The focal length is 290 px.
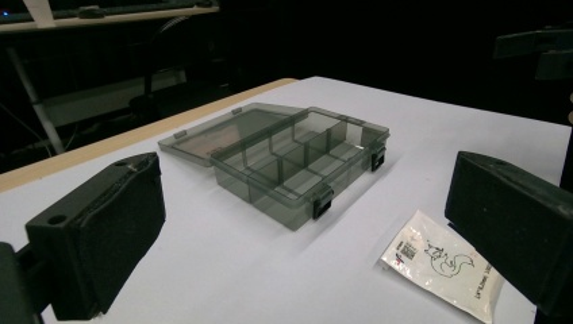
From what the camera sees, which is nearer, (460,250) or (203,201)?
(460,250)

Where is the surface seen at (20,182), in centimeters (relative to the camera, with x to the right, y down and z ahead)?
(-36.6, 2.9, 40.1)

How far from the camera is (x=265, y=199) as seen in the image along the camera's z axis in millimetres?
307

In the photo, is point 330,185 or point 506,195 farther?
point 330,185

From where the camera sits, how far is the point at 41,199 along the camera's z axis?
34.0 cm

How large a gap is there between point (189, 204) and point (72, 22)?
45.87 inches

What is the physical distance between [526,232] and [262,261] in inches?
8.70

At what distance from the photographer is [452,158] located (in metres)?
0.40

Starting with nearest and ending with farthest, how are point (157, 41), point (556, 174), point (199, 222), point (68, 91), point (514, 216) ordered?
1. point (514, 216)
2. point (199, 222)
3. point (556, 174)
4. point (157, 41)
5. point (68, 91)

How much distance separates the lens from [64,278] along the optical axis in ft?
0.17

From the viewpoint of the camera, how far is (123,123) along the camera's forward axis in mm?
1876

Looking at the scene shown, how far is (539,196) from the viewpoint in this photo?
2.56 inches

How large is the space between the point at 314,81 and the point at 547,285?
2.224ft

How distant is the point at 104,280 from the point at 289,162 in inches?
11.85

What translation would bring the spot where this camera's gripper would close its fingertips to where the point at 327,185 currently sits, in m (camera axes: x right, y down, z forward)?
(0.032, 0.022, 0.186)

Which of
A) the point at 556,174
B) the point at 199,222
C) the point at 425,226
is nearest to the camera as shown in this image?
the point at 425,226

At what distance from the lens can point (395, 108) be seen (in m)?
0.56

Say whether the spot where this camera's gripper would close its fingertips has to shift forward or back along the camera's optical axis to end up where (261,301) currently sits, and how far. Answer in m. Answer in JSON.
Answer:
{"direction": "forward", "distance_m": 0.116}

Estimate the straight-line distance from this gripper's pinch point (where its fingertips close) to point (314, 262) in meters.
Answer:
0.17

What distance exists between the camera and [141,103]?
3.890 feet

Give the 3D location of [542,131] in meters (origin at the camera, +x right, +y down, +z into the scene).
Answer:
(0.414, -0.050, 0.471)

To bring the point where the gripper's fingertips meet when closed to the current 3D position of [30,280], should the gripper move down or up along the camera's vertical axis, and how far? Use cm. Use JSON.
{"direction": "down", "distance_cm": 1.8}

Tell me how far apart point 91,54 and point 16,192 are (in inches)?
58.35

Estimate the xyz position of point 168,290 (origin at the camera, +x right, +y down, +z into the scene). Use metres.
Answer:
(-0.096, 0.105, 0.237)

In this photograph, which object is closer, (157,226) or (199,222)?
(157,226)

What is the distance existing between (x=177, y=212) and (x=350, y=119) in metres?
0.26

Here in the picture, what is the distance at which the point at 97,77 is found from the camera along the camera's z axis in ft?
5.17
